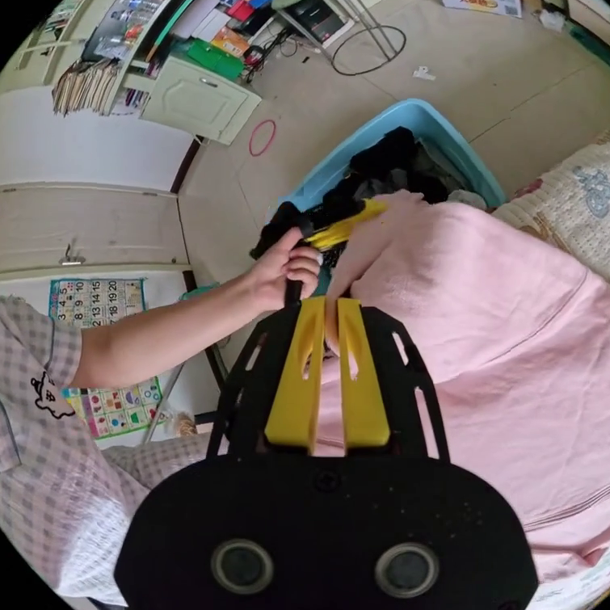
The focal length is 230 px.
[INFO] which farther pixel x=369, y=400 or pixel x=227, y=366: pixel x=227, y=366
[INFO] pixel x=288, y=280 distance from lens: 30.6 centimeters
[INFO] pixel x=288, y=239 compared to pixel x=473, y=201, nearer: pixel x=288, y=239
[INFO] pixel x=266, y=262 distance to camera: 30.1 centimeters
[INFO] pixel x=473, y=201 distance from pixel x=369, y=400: 50.8 centimeters
